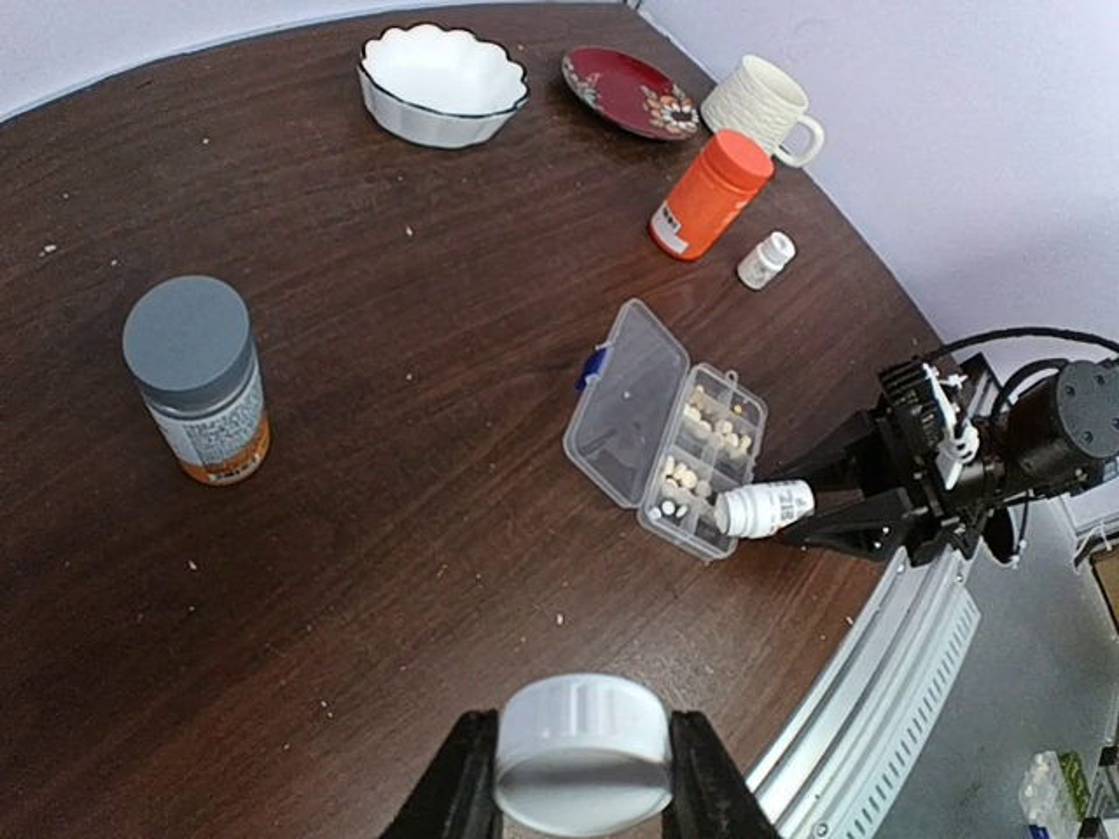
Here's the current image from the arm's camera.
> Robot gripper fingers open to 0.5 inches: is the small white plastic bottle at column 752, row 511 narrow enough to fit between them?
no
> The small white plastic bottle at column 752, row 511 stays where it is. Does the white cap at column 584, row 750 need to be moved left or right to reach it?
right
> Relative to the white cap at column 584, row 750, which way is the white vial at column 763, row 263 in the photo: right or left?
right
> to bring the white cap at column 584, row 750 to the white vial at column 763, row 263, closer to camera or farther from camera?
farther
